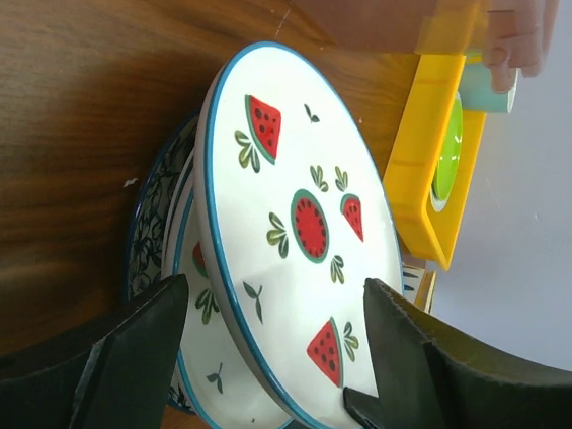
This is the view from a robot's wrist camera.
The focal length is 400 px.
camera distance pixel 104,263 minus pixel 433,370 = 12.2 centimetres.
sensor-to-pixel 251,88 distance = 18.7 centimetres.
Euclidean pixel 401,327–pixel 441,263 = 53.2 centimetres.
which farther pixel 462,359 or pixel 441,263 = Pixel 441,263.
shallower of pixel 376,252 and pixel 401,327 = Pixel 401,327.
